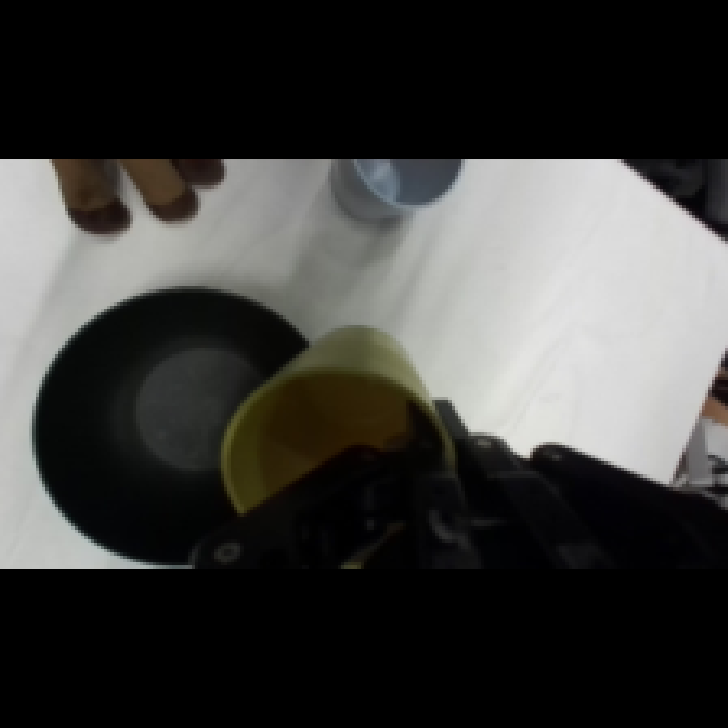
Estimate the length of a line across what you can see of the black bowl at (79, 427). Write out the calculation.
True size: about 16.4 cm
Edge pixels: (98, 542), (204, 290)
Apparent size = sqrt((204 - 98)^2 + (542 - 290)^2) = 273 px
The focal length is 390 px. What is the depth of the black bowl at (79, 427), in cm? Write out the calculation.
Distance = focal length * true size / apparent size = 390 * 16.4 / 273 = 23.4 cm
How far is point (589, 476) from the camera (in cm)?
10.5
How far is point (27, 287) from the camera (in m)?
0.259
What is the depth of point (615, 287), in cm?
41.0
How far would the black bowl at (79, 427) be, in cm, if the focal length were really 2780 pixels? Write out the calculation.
Distance = focal length * true size / apparent size = 2780 * 16.4 / 273 = 167.0 cm
